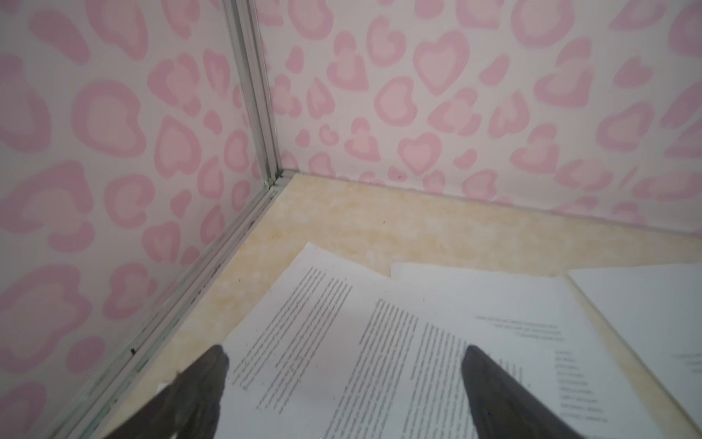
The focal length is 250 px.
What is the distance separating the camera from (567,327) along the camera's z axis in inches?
10.30

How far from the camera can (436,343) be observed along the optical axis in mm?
250

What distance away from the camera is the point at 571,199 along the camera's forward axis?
0.407 metres

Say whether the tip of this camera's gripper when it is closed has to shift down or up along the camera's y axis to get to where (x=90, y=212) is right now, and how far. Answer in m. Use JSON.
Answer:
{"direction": "up", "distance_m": 0.058}

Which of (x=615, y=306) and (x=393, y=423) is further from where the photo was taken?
(x=615, y=306)

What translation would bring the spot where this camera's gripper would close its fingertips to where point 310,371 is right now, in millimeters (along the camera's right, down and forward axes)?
(-29, 84, 139)

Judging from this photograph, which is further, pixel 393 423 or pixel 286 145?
pixel 286 145

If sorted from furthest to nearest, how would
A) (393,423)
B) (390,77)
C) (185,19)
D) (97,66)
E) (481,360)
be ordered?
(390,77)
(185,19)
(97,66)
(393,423)
(481,360)

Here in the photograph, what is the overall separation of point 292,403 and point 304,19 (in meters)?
0.454

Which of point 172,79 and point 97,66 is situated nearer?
point 97,66

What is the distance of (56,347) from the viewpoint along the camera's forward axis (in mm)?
237

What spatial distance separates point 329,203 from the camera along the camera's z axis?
1.372 ft

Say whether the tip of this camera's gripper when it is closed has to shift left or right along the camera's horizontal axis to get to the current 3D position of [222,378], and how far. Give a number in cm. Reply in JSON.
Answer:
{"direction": "left", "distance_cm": 4.3}

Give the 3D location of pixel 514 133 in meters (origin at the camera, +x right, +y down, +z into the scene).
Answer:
(0.266, -0.123, 0.377)

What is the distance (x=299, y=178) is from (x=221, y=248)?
0.611ft

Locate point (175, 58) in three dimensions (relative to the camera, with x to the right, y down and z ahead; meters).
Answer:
(-0.205, -0.186, 0.304)

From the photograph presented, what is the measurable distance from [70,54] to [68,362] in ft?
0.901

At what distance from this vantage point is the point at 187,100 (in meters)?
0.329

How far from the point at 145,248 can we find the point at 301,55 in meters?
0.345

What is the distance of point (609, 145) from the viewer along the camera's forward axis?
1.158 ft

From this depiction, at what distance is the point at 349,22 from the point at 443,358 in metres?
0.417

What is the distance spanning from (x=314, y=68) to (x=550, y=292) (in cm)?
44.1

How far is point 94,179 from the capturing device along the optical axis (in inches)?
9.66

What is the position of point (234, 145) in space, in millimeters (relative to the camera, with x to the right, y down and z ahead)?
(-186, -120, 428)

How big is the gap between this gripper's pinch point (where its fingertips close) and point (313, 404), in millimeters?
159

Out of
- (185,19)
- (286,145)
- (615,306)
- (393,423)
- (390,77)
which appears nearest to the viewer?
(393,423)

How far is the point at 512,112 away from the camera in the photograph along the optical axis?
14.25 inches
